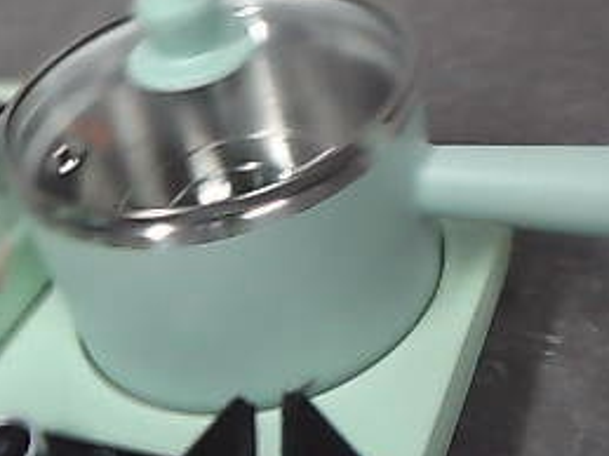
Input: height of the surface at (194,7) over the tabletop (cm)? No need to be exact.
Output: ~18 centimeters
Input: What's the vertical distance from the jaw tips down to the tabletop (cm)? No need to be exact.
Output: ~24 centimeters
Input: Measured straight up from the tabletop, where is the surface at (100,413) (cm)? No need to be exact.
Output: ~5 centimeters
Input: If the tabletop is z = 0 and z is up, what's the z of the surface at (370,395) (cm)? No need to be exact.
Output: ~5 centimeters
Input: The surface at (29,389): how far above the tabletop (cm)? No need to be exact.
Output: ~5 centimeters
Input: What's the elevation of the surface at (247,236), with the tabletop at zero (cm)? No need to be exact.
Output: ~13 centimeters
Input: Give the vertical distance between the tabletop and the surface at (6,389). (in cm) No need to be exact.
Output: ~5 centimeters
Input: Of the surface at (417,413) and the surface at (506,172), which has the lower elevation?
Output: the surface at (417,413)
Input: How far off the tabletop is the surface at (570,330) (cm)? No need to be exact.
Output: ~0 centimeters
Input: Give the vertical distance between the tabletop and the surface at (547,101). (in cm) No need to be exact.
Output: ~0 centimeters
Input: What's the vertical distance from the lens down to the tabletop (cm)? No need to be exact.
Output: ~33 centimeters
